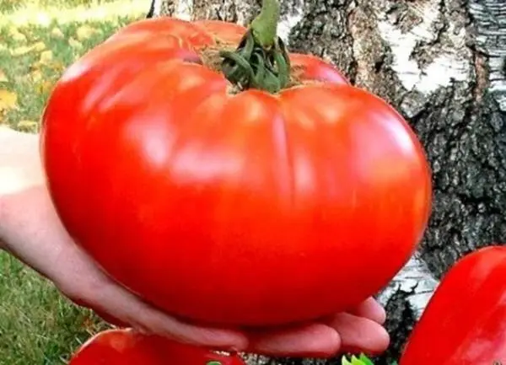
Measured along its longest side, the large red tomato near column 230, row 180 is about 16.5 centimeters.
